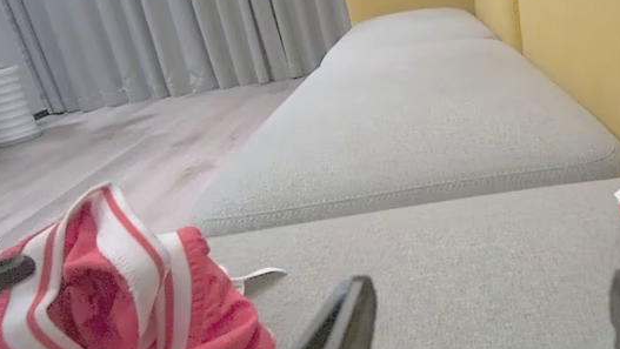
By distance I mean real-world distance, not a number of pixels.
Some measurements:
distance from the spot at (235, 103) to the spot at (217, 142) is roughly 0.86 m
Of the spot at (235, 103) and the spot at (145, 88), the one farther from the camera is the spot at (145, 88).
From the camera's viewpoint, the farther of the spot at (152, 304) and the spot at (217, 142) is the spot at (217, 142).
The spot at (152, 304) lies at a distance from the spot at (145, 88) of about 4.08 m.
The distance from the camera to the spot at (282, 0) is 3.89 m.
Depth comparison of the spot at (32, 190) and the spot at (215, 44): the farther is the spot at (215, 44).
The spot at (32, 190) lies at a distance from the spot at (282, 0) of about 1.97 m.
